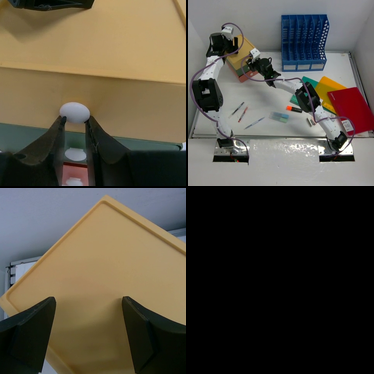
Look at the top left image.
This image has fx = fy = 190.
Query: Compute the distance from the fingertips to the green drawer @ column 16, row 135. (Unit: cm) Just the number.
Result: 7.0
Query: How far does the top yellow drawer @ column 79, row 94 sit from the gripper fingertips in cm? Just the number.
Result: 2.9
